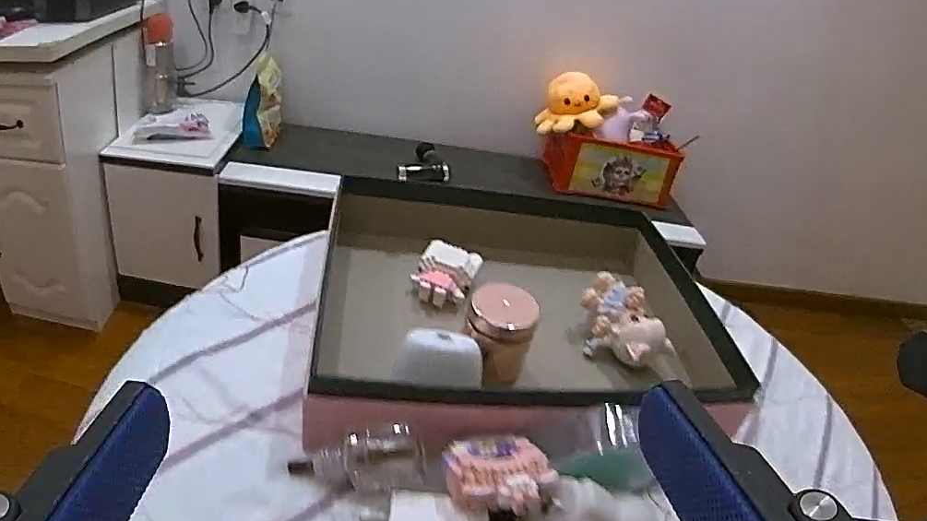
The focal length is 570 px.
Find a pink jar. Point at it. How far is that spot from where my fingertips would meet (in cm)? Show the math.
Where the fingertips would meet: pixel (397, 369), depth ≈ 13.1 cm
Pink jar: pixel (502, 312), depth ≈ 33.9 cm
Ahead = object depth - fingertip depth = 33.9 - 13.1 = 20.8 cm
Right of the fingertips ≈ 6.3 cm
Down from the fingertips ≈ 2.1 cm
Straight-line distance = √(ahead² + right² + down²) = √(20.8² + 6.3² + 2.1²) = 21.8 cm
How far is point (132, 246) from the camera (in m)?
1.30
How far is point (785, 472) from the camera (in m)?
0.29
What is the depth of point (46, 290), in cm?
120.0
